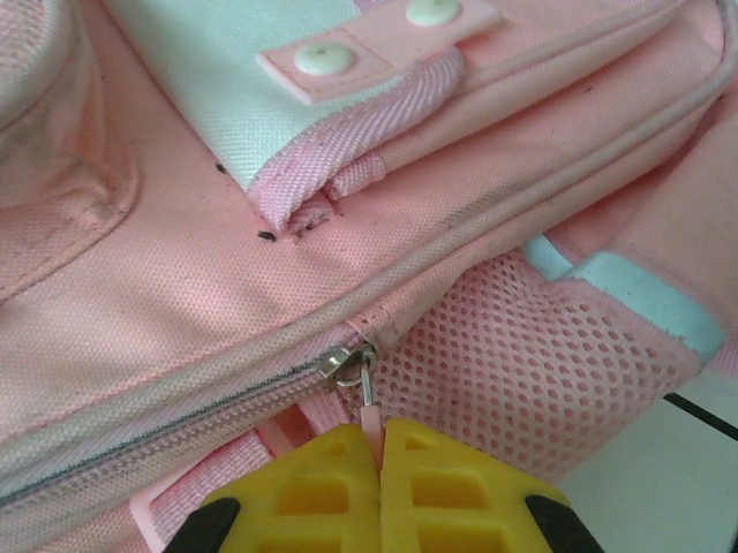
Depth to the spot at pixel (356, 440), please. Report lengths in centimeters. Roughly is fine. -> Somewhere near 8 cm.
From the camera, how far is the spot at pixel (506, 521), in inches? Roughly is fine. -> Roughly 2 in.
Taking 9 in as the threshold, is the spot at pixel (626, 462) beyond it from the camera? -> no
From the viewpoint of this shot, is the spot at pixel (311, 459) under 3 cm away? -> no
